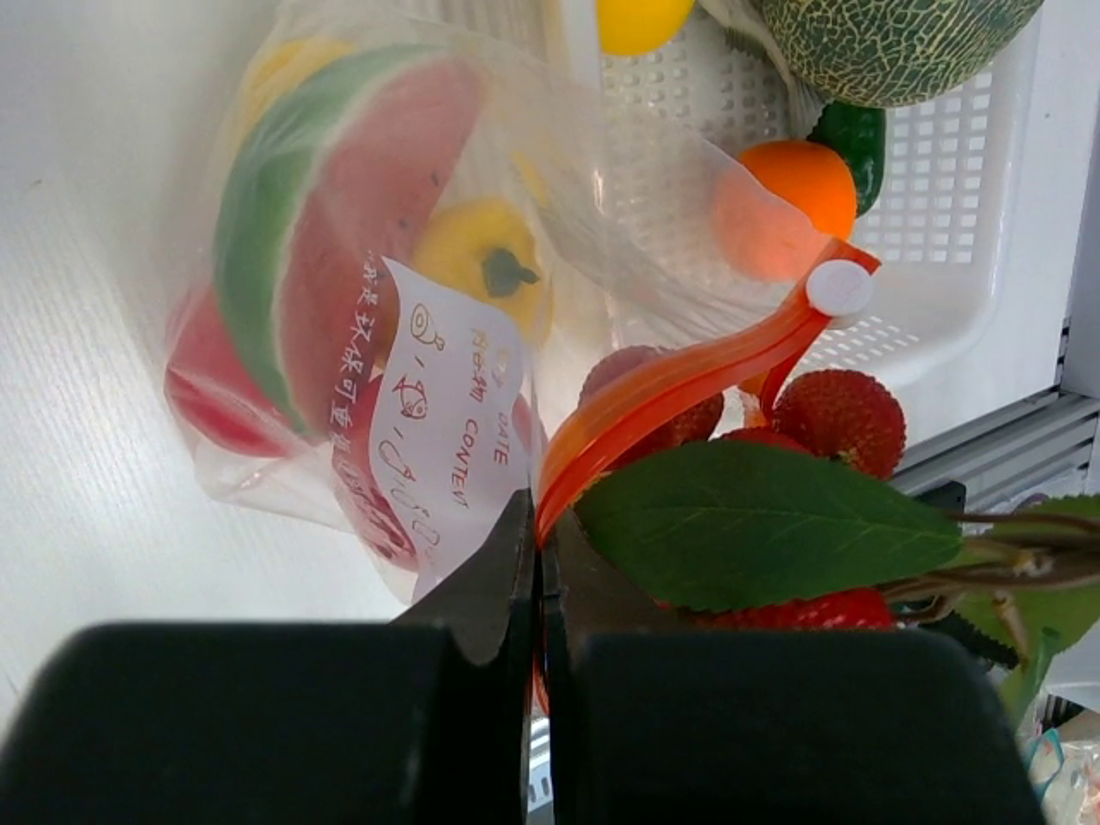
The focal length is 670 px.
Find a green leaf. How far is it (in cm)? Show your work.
Pixel: (715, 525)
Edges: (756, 443), (779, 601)
Size in the image = sqrt((779 - 756)^2 + (601 - 443)^2) = 160 px
Physical size ≈ 3.0 cm
Depth = focal length * physical size / size in the image = 670 * 3.0 / 160 = 12.6 cm
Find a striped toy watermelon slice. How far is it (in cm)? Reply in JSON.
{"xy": [341, 172], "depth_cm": 21.3}
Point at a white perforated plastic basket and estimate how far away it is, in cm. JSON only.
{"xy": [937, 227], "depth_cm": 39.1}
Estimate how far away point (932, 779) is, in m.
0.030
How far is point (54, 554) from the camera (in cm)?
30.9
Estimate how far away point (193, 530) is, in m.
0.333
